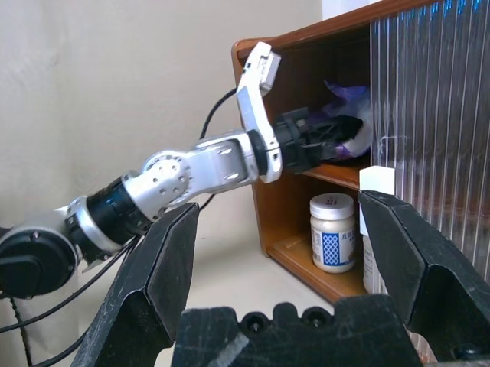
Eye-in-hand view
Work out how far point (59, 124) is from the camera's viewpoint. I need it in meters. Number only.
0.606
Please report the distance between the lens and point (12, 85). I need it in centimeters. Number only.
55.8
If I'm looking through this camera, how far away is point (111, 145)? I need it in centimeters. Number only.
65.7
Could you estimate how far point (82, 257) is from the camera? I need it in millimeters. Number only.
282
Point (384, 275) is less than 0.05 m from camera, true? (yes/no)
no
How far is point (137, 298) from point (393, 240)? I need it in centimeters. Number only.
6.7
